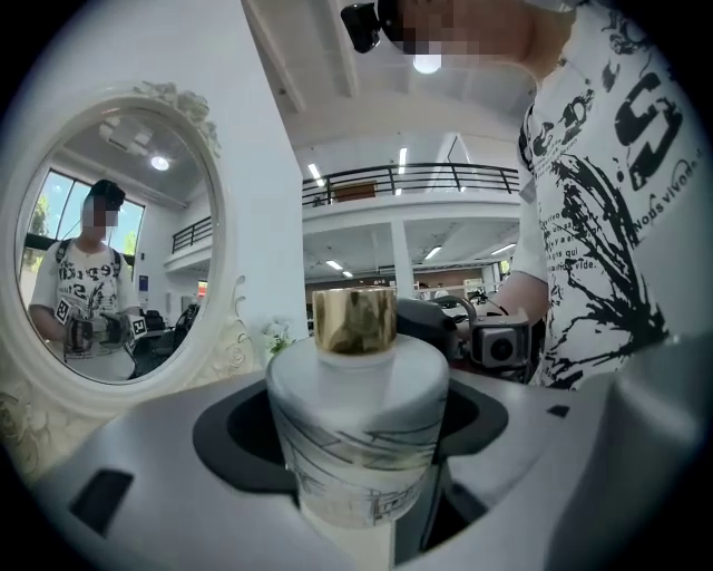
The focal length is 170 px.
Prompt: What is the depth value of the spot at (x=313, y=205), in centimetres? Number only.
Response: 302.3

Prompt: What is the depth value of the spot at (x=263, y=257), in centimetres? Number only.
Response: 57.9

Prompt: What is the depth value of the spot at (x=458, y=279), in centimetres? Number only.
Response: 595.9

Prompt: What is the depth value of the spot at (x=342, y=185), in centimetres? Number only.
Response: 302.7

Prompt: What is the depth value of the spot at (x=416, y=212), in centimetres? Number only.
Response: 269.6

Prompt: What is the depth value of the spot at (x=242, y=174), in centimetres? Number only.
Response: 43.8

